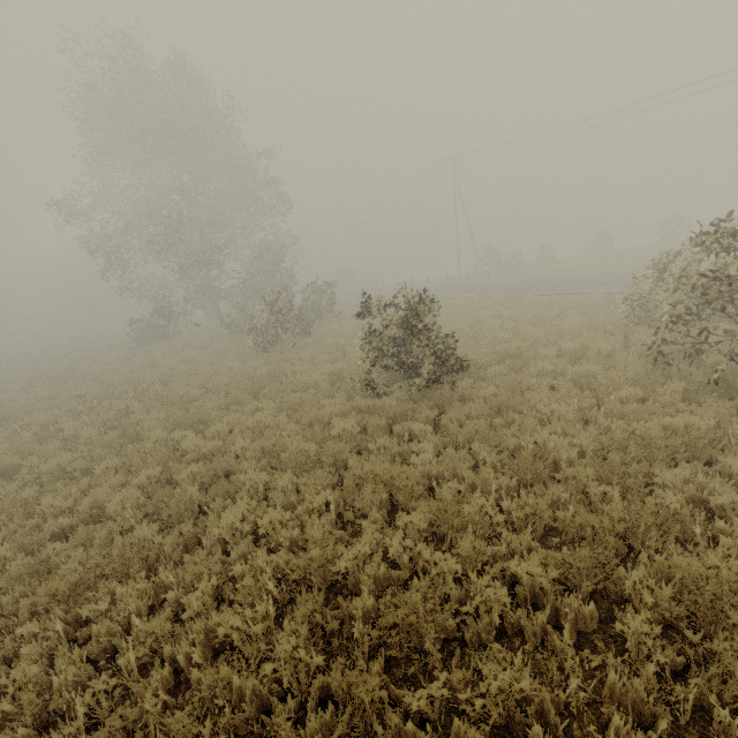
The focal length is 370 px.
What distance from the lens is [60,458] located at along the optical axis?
910 centimetres

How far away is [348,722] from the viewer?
3.30 meters

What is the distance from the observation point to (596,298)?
17.4 metres

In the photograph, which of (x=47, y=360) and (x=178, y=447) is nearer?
(x=178, y=447)

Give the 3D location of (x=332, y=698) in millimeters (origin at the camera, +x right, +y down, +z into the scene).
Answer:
(-351, 3185, 3570)

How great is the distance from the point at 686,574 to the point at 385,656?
3.14 meters

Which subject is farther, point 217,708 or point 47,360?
point 47,360

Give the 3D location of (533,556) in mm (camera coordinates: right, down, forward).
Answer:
(2061, 2351, 4629)

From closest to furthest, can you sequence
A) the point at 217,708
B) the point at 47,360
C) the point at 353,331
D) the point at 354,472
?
the point at 217,708, the point at 354,472, the point at 353,331, the point at 47,360

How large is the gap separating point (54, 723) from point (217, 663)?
1618 millimetres

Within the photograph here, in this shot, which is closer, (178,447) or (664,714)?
(664,714)

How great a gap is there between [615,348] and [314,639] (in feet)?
33.2

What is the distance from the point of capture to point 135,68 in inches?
893

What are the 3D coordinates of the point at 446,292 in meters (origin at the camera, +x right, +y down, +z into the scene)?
(6.05, -5.96, 28.70)

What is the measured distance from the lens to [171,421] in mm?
10547

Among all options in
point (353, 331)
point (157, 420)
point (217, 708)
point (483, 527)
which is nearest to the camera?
point (217, 708)

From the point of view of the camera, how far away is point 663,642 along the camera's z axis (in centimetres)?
335

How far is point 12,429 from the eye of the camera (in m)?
13.1

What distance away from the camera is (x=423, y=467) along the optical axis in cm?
639

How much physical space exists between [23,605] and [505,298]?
21.4m

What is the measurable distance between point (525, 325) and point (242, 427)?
10.8m

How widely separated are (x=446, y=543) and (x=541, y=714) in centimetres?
200

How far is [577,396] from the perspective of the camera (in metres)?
8.61
